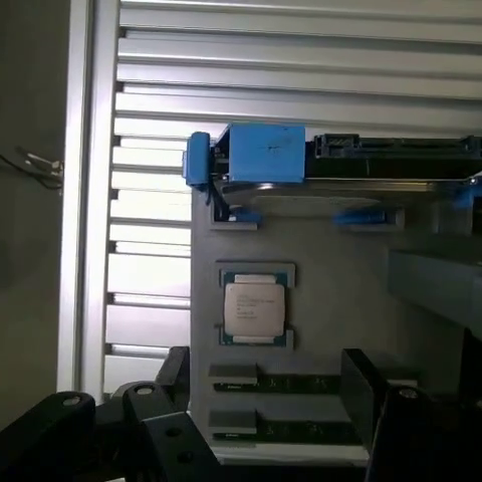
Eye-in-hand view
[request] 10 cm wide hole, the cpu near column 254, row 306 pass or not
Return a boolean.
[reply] True
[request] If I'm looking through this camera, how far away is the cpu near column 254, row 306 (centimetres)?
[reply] 28.0 cm
